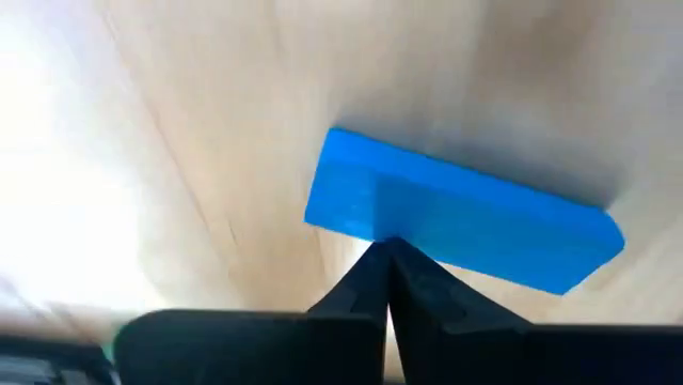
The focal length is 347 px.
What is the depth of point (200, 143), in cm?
11.4
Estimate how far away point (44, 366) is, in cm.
23.9
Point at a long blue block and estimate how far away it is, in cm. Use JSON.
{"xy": [459, 220], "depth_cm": 10.1}
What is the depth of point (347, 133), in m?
0.099
